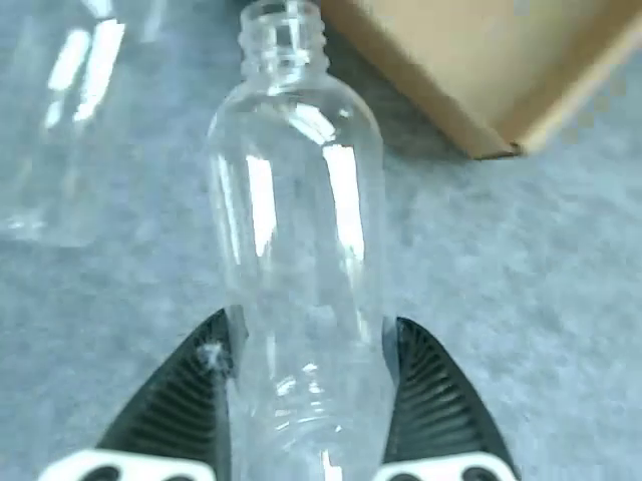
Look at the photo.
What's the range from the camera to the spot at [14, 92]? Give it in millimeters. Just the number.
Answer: 184
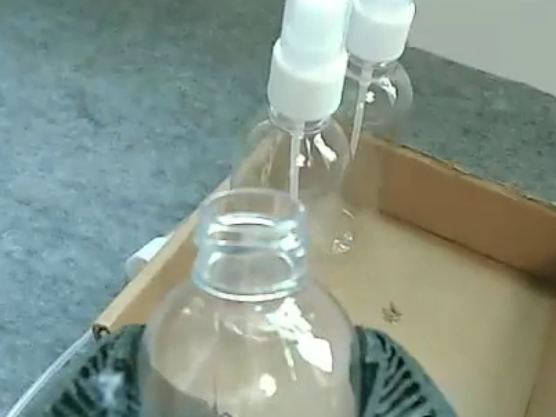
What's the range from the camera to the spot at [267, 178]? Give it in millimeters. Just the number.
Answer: 214
